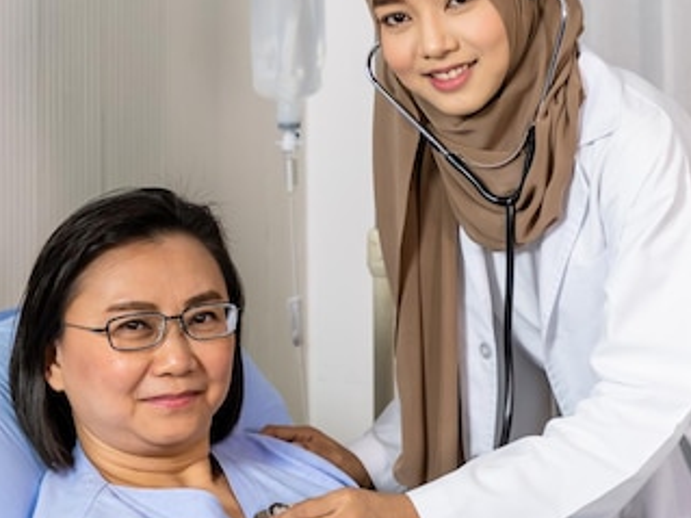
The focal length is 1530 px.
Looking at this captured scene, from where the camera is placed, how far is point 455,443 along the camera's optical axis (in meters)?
1.88

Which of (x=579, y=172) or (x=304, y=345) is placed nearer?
(x=579, y=172)

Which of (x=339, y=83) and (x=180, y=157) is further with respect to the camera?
(x=339, y=83)

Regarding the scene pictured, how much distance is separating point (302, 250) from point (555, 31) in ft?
5.11

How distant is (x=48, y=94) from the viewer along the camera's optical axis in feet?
7.03

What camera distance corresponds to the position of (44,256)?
4.95 ft

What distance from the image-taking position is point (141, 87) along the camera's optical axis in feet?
7.97

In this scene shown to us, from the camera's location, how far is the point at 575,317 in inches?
69.8

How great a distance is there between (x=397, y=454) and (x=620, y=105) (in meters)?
0.55

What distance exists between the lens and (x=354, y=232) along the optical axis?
10.7ft

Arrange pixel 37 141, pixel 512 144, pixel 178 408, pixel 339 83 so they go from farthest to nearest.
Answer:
pixel 339 83 → pixel 37 141 → pixel 512 144 → pixel 178 408

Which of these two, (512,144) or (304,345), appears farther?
(304,345)

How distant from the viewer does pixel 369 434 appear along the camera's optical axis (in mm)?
2024

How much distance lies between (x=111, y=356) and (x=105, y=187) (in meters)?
0.91

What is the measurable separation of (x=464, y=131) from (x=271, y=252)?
133cm

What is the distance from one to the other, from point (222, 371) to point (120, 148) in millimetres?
931

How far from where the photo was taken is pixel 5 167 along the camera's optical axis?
2.03 m

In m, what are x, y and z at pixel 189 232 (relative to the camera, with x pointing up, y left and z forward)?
(0.03, 0.16, 1.55)

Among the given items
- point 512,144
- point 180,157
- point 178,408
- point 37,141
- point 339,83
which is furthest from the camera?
point 339,83

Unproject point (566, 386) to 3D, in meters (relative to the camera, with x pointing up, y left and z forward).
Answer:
(-0.15, -0.26, 1.80)

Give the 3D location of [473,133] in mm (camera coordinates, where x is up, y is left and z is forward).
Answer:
(147, -149, 1781)

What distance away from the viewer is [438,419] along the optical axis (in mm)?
1895

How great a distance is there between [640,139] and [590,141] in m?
0.07
